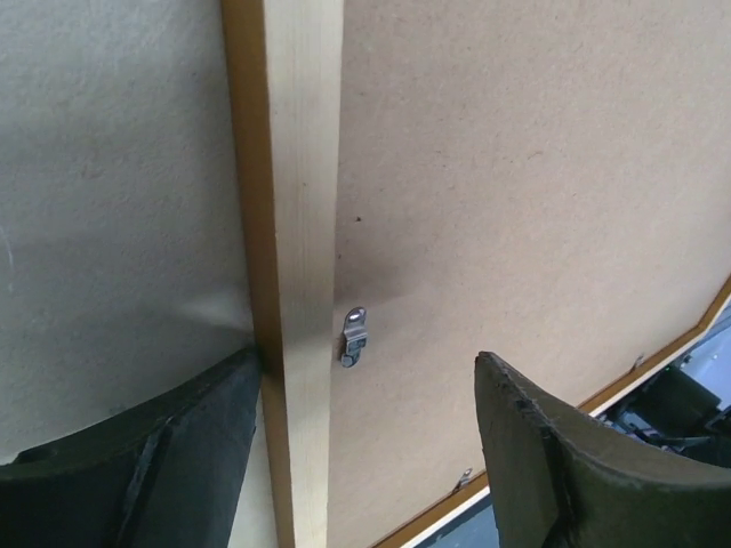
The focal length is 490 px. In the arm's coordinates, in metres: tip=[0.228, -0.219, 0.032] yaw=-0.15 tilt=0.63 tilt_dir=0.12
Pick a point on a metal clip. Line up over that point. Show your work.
Metal clip: pixel (354, 325)
Where the gripper would land: (339, 327)
Offset right in the image ≈ 0.006 m
Offset up in the image ≈ -0.002 m
Image right, in the arm's axes = (cos(yaw), sin(yaw)) = (cos(-0.15), sin(-0.15)) = (0.989, -0.149)
Image up, in the arm's axes = (-sin(yaw), cos(yaw)) = (0.149, 0.989)
Move = offset right * image right + offset up * image up = 0.006 * (0.989, -0.149) + (-0.002) * (0.149, 0.989) = (0.006, -0.003) m
Goal = tip + move = (0.228, -0.219) + (0.006, -0.003) = (0.234, -0.222) m
Distance to move = sqrt(0.006^2 + (-0.003)^2) = 0.007 m
Lined up already (within 0.02 m)? 0.007 < 0.02, so yes
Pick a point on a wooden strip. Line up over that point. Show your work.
Wooden strip: pixel (283, 33)
Where the gripper would land: (339, 327)
Offset right in the image ≈ -0.012 m
Offset up in the image ≈ 0.091 m
Image right, in the arm's axes = (cos(yaw), sin(yaw)) = (cos(-0.15), sin(-0.15)) = (0.989, -0.149)
Image up, in the arm's axes = (-sin(yaw), cos(yaw)) = (0.149, 0.989)
Move = offset right * image right + offset up * image up = -0.012 * (0.989, -0.149) + 0.091 * (0.149, 0.989) = (0.002, 0.092) m
Goal = tip + move = (0.228, -0.219) + (0.002, 0.092) = (0.230, -0.127) m
Distance to move = sqrt(0.002^2 + 0.092^2) = 0.092 m
Lined up already (within 0.02 m)? 0.092 >= 0.02, so no
